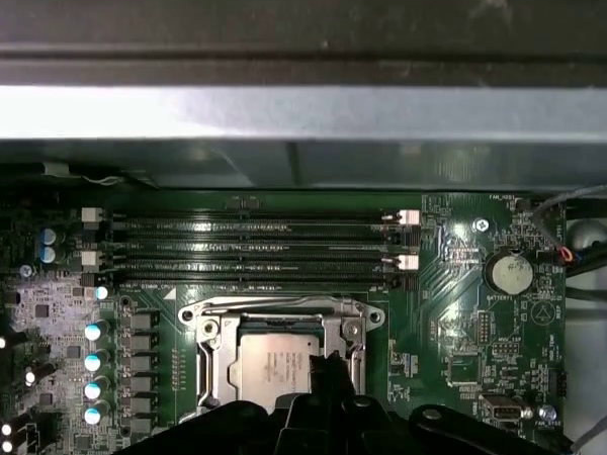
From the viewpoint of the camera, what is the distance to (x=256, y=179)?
0.583ft

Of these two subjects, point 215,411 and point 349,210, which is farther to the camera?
point 349,210

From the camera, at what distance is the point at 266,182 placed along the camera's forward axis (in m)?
0.18

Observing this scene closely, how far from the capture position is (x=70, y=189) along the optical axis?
20.3 centimetres

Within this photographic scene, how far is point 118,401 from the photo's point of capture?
0.20 metres

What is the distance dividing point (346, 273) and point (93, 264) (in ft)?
0.39

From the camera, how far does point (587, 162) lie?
0.13 metres

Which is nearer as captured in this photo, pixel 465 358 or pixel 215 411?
pixel 215 411

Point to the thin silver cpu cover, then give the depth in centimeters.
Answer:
(278, 311), 19.9 centimeters

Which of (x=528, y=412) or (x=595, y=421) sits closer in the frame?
(x=528, y=412)

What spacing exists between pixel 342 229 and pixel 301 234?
0.02 metres

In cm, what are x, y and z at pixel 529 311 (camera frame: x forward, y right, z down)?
(19.9, 11.4, 4.3)

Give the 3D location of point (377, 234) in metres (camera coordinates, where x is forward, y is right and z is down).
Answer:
(0.198, 0.037, 0.003)

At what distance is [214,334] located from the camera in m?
0.20

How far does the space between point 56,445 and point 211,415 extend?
0.15 meters

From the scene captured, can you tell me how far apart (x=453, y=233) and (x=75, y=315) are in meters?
0.20

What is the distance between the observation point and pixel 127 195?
0.20 meters

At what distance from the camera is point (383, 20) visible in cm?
5.0

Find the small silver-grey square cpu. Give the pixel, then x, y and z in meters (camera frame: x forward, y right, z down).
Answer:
(278, 367), at (0.192, -0.012, 0.068)
